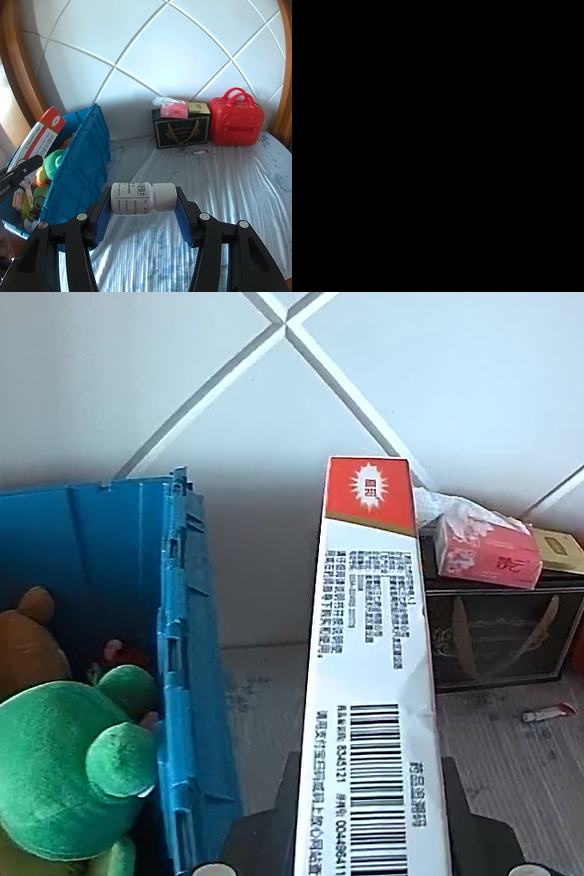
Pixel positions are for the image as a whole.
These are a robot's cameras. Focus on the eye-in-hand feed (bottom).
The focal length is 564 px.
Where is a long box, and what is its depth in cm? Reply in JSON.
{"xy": [372, 742], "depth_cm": 9.2}
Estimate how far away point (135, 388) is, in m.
0.545
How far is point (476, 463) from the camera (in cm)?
71.4
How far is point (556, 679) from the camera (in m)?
0.802
